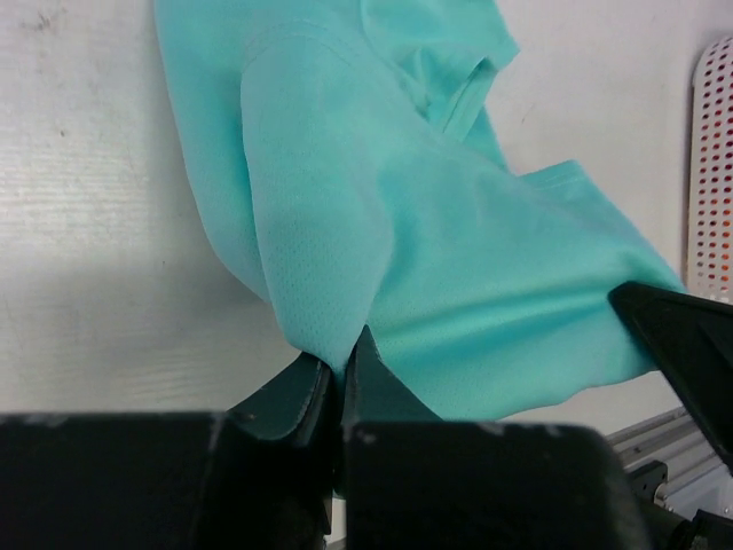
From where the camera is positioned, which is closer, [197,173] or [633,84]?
[197,173]

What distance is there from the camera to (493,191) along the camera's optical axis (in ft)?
0.72

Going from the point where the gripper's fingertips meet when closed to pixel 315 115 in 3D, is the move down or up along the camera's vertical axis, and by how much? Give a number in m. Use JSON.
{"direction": "up", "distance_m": 0.078}

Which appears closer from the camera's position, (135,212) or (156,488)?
(156,488)

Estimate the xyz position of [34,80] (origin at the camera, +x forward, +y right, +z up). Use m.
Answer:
(0.189, -0.140, 0.085)

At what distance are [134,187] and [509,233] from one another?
176mm

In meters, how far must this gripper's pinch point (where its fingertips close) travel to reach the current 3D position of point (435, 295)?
0.04

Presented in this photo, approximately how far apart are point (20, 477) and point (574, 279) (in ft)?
0.70

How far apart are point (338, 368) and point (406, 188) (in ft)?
0.38

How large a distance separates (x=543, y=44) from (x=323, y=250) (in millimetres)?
323

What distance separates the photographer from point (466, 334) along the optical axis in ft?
0.61

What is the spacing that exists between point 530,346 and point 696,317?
0.08m

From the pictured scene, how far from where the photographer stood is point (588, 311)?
0.21 metres

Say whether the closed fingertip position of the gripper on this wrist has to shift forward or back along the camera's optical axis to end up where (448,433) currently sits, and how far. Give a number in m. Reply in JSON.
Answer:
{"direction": "back", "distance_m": 0.117}

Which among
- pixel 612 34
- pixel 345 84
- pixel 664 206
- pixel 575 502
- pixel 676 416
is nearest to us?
pixel 575 502

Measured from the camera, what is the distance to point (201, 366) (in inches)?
9.24

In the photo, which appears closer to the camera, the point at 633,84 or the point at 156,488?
the point at 156,488

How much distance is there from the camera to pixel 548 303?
0.668ft

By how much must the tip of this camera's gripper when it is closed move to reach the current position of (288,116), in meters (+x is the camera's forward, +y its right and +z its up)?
(0.012, -0.022, 0.076)

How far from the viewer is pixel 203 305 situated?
9.17 inches

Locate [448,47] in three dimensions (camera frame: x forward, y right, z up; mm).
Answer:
(278, 52, 145)

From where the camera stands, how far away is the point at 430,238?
0.19 meters

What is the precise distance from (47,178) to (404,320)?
166 millimetres

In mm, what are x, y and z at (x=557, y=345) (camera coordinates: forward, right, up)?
(197, 85, -29)

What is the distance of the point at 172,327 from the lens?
22.6 centimetres

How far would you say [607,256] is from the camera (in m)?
0.21

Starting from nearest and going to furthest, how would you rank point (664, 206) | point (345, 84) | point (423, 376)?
point (423, 376) → point (345, 84) → point (664, 206)
